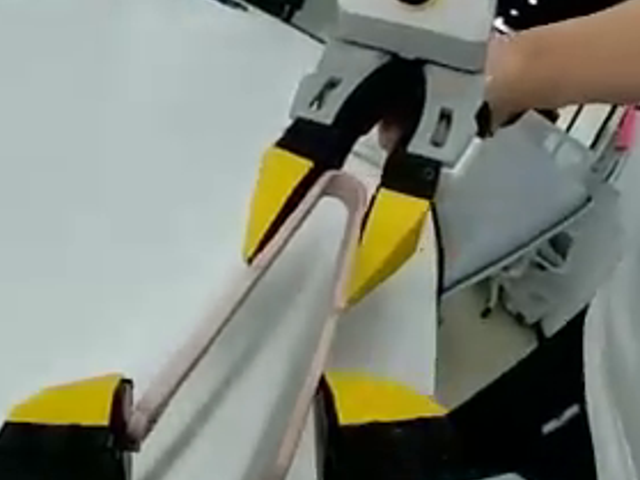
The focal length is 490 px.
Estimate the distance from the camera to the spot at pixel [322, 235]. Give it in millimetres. 369
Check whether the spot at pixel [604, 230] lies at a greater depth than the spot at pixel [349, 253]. yes
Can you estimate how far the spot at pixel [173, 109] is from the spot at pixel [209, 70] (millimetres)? 215
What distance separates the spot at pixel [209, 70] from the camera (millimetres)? 601
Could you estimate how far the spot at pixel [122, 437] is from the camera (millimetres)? 89
